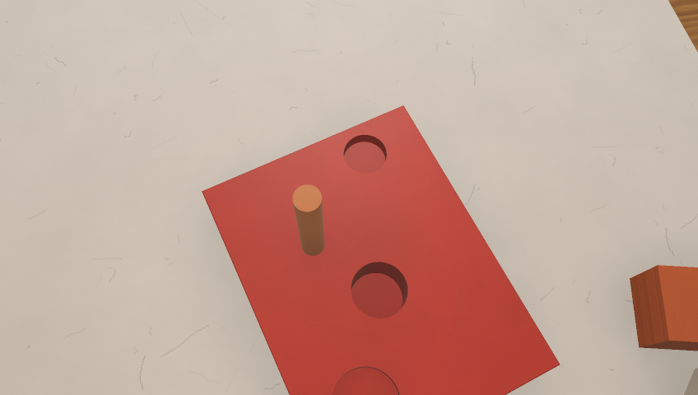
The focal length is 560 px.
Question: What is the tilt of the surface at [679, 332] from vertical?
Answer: Approx. 90 degrees

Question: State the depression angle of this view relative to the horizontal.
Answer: Approx. 68 degrees

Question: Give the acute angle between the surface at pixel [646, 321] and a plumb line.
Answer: Approx. 0 degrees

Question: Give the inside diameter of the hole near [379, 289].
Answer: Approx. 3 centimetres

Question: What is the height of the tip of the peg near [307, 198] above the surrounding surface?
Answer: Approx. 7 centimetres

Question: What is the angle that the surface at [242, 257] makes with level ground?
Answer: Approx. 0 degrees

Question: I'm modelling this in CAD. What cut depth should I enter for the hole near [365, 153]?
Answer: Approx. 1 centimetre

